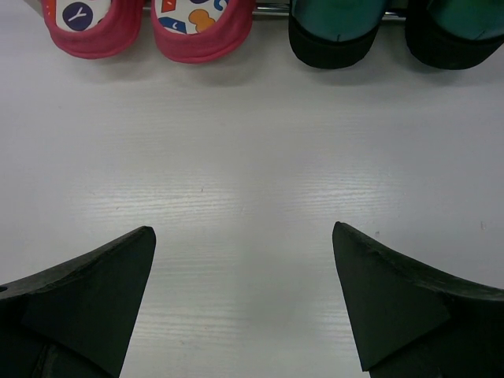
Question: Is the horizontal gap from the dark teal shoe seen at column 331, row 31 to the right edge bigger than half the image width?
Answer: no

Question: If the pink-red patterned flip-flop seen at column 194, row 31 drifted to the right in the image and the dark teal shoe didn't move, would the two get closer horizontally?
Answer: yes

